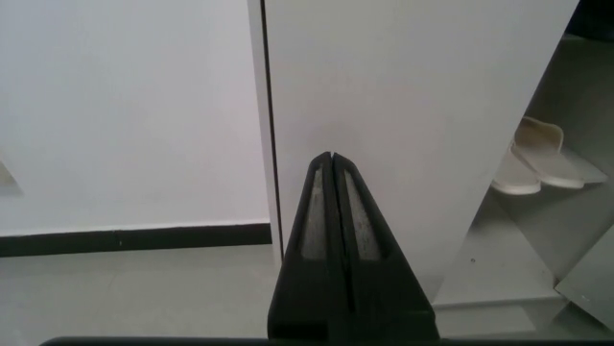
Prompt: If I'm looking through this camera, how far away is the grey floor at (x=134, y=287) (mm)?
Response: Around 658 millimetres.

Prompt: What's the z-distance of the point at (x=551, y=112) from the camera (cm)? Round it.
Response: The depth is 52 centimetres.

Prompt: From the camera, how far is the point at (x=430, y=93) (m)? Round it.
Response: The depth is 0.25 metres.

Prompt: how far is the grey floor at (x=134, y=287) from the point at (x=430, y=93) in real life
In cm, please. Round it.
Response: Around 68 centimetres, point to point.

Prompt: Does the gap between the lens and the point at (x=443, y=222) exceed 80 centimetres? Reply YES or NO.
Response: NO

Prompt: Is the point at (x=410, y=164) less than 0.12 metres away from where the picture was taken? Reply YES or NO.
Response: NO

